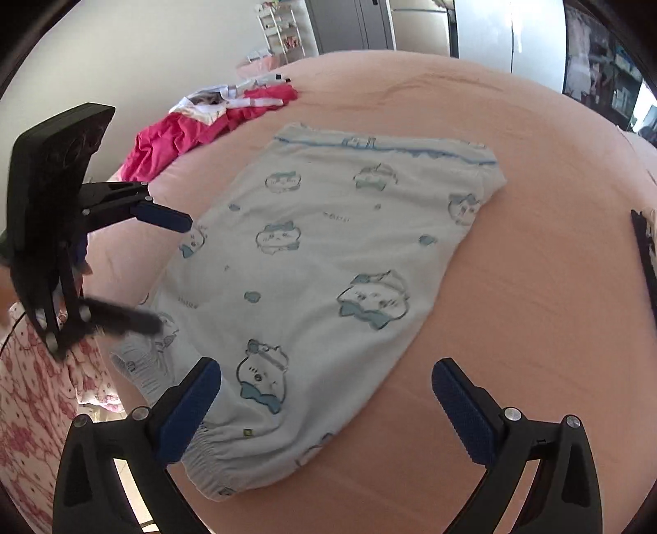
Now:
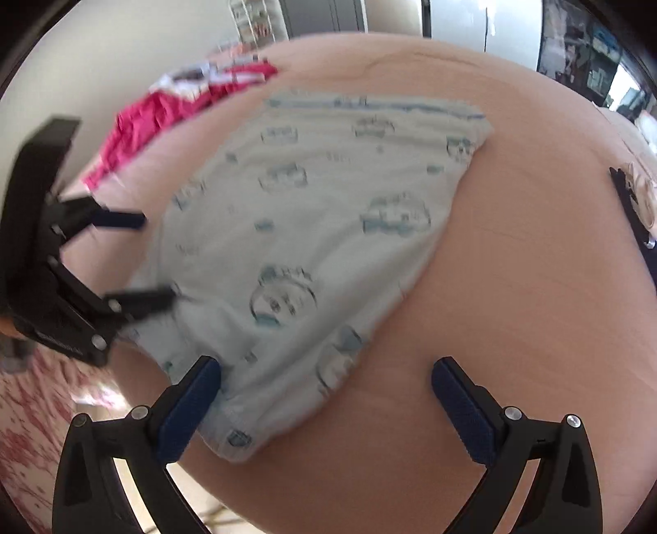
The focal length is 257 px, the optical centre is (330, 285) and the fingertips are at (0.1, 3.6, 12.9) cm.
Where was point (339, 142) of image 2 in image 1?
[339, 195]
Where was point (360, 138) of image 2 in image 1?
[360, 191]
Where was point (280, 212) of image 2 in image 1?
[268, 278]
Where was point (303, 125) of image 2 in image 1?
[307, 170]
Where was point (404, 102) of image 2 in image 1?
[413, 145]
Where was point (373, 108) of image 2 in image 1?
[380, 152]
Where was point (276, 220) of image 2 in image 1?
[263, 288]
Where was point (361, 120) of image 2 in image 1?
[365, 168]
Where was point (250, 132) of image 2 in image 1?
[256, 176]
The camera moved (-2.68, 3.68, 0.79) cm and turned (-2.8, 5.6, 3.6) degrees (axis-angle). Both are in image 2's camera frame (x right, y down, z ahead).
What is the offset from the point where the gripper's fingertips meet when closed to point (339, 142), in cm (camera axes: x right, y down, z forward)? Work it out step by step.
Match in image 1: (339, 195)
Lens distortion: too large to triangulate
Estimated depth ≈ 18.5 cm
Right of the camera ≈ 0.8 cm
Down from the camera ≈ -11.6 cm
Offset = (right, down, depth) - fingertips = (0.8, -11.6, 18.5) - (0.1, 3.6, 12.9) = (0.7, -15.2, 5.6) cm
Between the fingers? no
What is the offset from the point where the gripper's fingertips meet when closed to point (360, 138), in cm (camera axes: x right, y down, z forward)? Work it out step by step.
Match in image 1: (360, 191)
Lens distortion: too large to triangulate
Estimated depth ≈ 18.6 cm
Right of the camera ≈ 2.5 cm
Down from the camera ≈ -12.1 cm
Offset = (right, down, depth) - fingertips = (2.5, -12.1, 18.6) - (0.1, 3.6, 12.9) = (2.4, -15.7, 5.7) cm
Between the fingers? no
